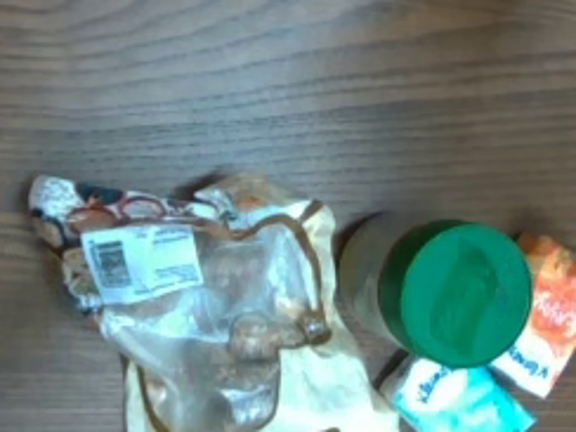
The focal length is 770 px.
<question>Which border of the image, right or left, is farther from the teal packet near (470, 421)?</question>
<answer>left</answer>
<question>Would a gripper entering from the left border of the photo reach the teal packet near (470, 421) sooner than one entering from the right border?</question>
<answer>no</answer>
